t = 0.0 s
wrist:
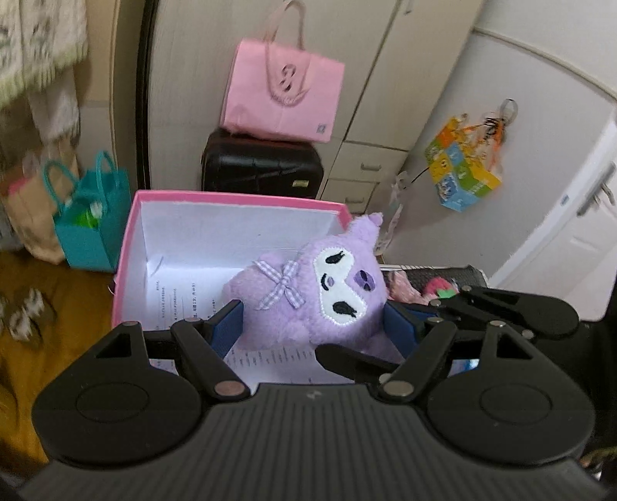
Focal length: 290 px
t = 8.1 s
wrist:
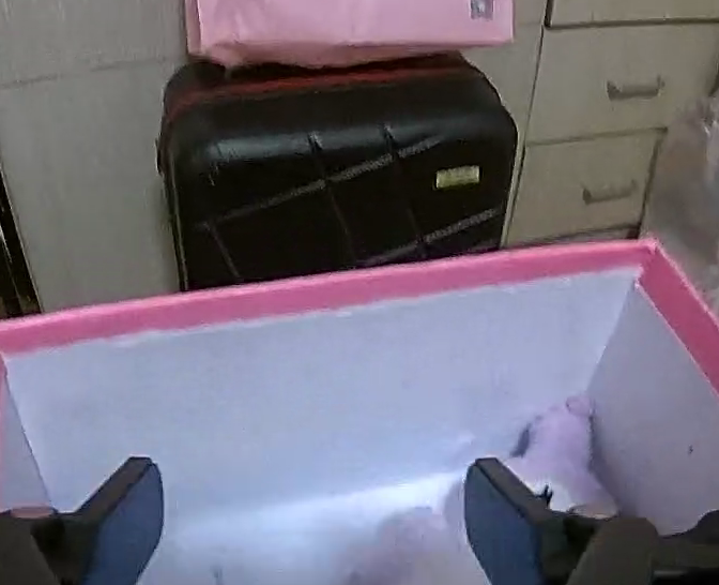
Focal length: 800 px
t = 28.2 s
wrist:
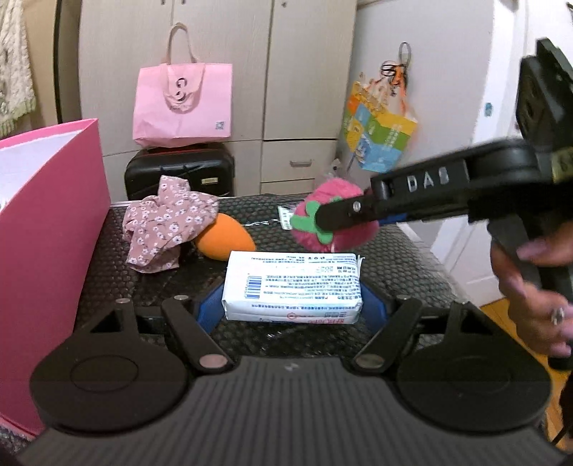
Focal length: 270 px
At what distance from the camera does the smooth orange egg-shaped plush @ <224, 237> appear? 21.6 centimetres
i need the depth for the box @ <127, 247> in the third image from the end 18.2 centimetres
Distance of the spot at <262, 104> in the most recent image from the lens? 94.2 centimetres
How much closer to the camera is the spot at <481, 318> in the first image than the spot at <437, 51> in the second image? 70.3 centimetres
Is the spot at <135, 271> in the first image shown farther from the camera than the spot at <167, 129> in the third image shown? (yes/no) no
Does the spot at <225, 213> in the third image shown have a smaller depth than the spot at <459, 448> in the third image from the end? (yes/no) no
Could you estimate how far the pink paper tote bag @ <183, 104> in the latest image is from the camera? 72.7 centimetres
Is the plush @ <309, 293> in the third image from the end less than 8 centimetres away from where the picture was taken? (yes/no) no
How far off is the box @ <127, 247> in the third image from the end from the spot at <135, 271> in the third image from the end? 3.5 centimetres
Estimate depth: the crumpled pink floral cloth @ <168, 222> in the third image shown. 19.6 centimetres
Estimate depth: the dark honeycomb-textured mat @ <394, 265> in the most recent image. 25.1 centimetres
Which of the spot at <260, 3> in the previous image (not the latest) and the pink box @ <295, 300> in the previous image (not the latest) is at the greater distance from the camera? the spot at <260, 3> in the previous image (not the latest)
